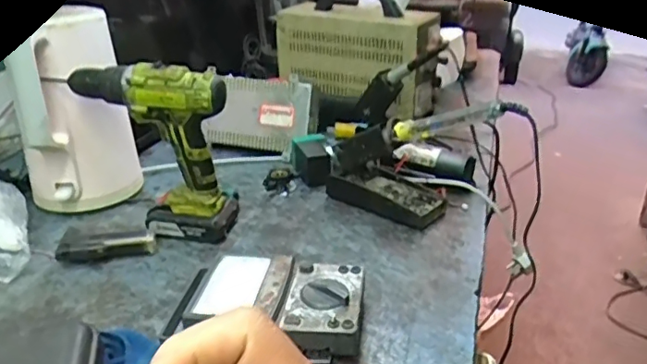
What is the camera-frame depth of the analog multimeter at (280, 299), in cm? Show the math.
Edge pixels: (196, 289), (362, 312)
Physical span across the line of sight ~ 17.1 cm
Span in the image = sqrt((362 - 196)**2 + (312 - 289)**2) = 168 px
Focal length ~ 570 px
Depth = focal length * physical span / span in the image = 570 * 17.1 / 168 = 58.0 cm
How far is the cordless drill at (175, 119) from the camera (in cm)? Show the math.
Edge pixels: (147, 62), (147, 228)
Physical span across the line of sight ~ 20.8 cm
Span in the image = 228 - 62 = 166 px
Depth = focal length * physical span / span in the image = 570 * 20.8 / 166 = 71.4 cm
